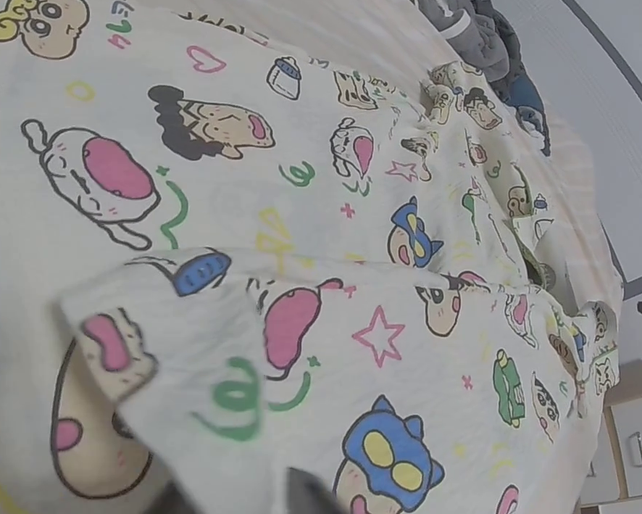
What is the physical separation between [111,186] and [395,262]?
0.137 m

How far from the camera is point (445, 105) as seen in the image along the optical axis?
37.2 centimetres

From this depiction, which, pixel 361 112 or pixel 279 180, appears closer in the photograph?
pixel 279 180

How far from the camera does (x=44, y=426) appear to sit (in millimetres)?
64

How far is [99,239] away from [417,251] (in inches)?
6.53

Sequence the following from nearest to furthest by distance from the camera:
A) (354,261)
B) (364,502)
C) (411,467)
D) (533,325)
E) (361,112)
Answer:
(364,502) < (411,467) < (354,261) < (361,112) < (533,325)

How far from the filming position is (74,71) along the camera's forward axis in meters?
0.120

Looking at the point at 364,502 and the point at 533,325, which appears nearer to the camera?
the point at 364,502

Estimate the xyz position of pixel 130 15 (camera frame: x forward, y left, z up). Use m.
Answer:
(0.150, 0.087, 0.121)

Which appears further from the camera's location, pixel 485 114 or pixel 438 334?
pixel 485 114

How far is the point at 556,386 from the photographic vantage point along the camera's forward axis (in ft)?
0.894

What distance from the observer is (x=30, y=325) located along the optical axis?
0.235 ft

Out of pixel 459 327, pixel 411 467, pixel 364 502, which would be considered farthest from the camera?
pixel 459 327

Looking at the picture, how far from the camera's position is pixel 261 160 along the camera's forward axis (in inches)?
6.55

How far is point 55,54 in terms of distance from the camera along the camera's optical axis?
117mm

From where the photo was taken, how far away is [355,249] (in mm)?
172

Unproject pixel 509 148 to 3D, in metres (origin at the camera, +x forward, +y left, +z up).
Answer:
(0.412, -0.218, 0.124)

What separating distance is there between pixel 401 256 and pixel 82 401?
6.41 inches

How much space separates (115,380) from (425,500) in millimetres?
114

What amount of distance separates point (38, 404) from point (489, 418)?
0.188 m

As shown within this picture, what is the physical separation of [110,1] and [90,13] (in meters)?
0.015

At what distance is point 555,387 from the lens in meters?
0.270

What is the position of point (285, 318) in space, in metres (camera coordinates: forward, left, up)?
(0.123, 0.012, -0.020)
